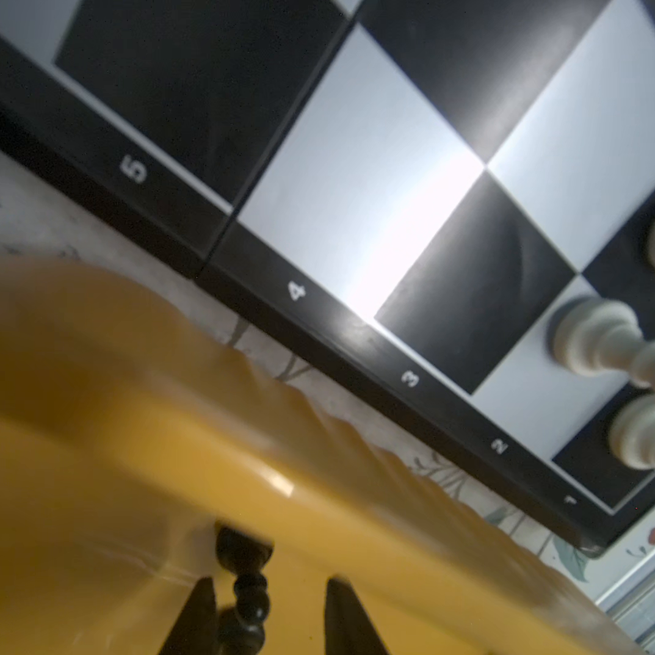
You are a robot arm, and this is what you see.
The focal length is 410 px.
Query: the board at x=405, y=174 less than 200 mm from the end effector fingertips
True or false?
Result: true
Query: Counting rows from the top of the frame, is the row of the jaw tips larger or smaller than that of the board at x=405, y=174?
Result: larger
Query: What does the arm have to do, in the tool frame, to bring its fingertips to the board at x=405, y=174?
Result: right 25 mm, up 84 mm, forward 17 mm
